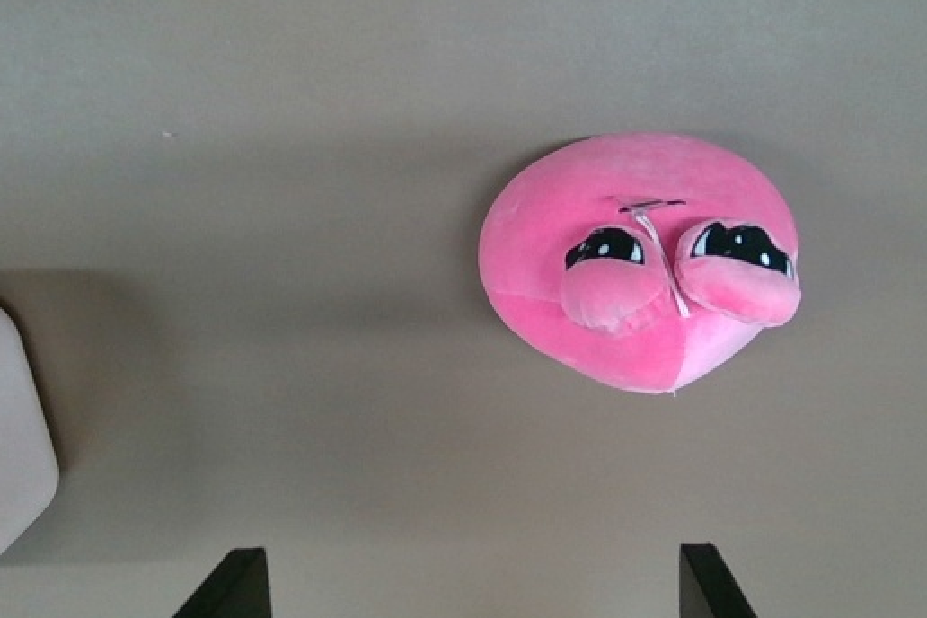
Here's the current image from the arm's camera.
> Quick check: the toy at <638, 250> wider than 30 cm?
No
